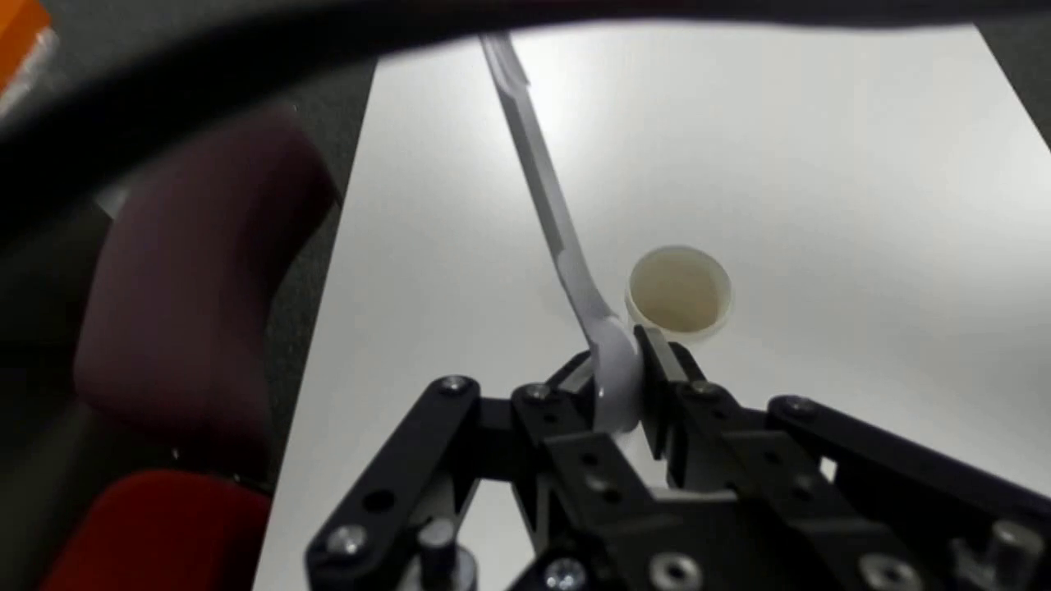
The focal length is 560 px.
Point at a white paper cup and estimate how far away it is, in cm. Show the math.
Pixel: (680, 294)
Edges: (633, 269), (727, 316)
Size in pixels = √((727 − 633)² + (316 − 269)²) = 105 px
Actual size ≈ 7.7 cm
Depth = focal length × actual size / size in pixels = 560 × 7.7 / 105 = 41.1 cm
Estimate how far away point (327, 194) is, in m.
0.858
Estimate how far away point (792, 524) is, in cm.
7.8
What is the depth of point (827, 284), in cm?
52.6
